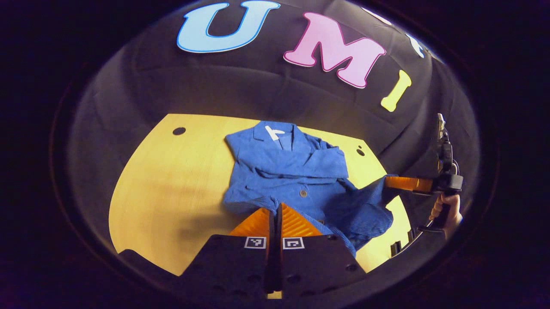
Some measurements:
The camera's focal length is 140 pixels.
the point at (183,161) depth (from camera): 35.3 cm
dist the point at (183,161) to the point at (249,132): 26.2 cm
range to the point at (196,235): 21.9 cm
the point at (286,222) depth estimate: 10.7 cm
the point at (249,132) depth value: 49.8 cm
